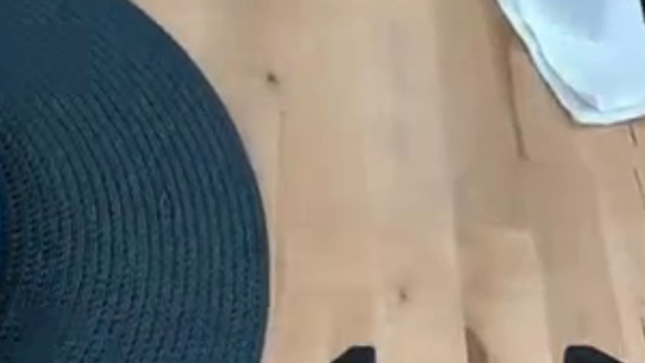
- distance camera point (297, 228)
Answer in centimeters. Answer in JSON.
- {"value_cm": 32.2}
- Along the viewing direction, how far away is point (330, 144) in centimeters? Answer in JSON.
- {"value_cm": 35.3}
- farther from camera: point (289, 170) or point (332, 46)? Answer in JSON.
- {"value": "point (332, 46)"}
- Report the depth difference of point (388, 78) with respect to point (351, 267). Answer in centimeters. Answer in JSON.
- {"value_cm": 7.0}
- What is the distance between point (330, 144) and point (33, 11), measured point to point in centimeters? Answer in JSON.
- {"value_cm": 15.3}
- What's the depth of point (33, 11) in this frame in centimeters? Answer in JSON.
- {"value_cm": 35.6}
- Using depth, how far is point (297, 228) from point (351, 267) in centimeters? Answer in JSON.
- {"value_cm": 3.0}
